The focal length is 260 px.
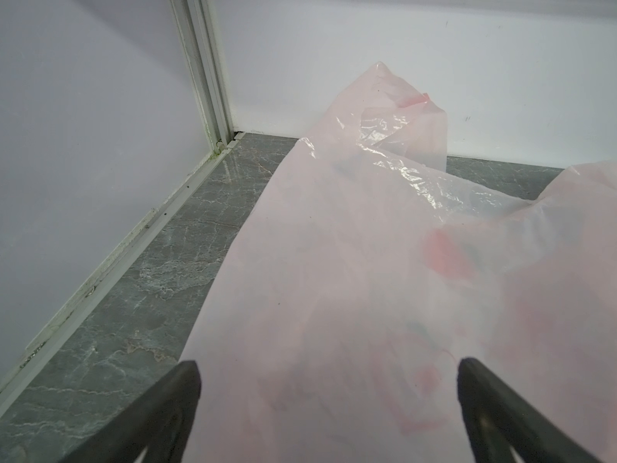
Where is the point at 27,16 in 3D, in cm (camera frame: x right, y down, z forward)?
(-22.3, -16.1, 21.5)

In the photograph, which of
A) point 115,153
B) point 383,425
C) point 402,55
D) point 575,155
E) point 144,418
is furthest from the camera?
point 575,155

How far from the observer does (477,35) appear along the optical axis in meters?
0.32

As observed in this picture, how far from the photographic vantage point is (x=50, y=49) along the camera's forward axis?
0.760ft

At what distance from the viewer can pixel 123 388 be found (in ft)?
0.60

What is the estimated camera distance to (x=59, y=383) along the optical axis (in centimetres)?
18.7

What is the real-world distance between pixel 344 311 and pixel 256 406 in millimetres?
90

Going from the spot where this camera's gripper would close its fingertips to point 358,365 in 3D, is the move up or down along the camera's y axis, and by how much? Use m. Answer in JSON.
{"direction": "down", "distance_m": 0.041}

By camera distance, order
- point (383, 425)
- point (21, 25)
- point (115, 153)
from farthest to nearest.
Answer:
point (115, 153) → point (21, 25) → point (383, 425)

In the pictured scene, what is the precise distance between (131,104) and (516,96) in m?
0.50

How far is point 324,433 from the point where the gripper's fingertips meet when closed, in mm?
94

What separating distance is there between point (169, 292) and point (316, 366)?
14.2 cm

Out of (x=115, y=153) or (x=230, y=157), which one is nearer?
(x=115, y=153)

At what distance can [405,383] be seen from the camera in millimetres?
178

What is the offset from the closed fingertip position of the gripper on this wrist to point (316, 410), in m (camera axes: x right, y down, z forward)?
(0.001, 0.059, 0.074)

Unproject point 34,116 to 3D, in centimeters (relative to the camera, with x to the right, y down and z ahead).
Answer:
(-23.0, -9.1, 22.8)

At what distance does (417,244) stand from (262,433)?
0.671 ft

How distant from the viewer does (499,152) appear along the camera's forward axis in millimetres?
396

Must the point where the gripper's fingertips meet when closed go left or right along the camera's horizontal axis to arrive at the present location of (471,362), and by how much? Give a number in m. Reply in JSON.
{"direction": "right", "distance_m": 0.051}

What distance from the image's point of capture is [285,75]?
0.39 meters

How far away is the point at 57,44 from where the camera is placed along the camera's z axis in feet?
0.78

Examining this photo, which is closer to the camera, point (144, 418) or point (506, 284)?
point (144, 418)

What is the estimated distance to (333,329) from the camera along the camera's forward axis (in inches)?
8.16

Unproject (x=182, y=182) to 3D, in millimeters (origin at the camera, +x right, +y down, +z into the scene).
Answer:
(-175, -65, 372)

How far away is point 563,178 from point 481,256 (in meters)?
0.11

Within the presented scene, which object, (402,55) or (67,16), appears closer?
(67,16)

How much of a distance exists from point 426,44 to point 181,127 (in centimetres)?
36.0
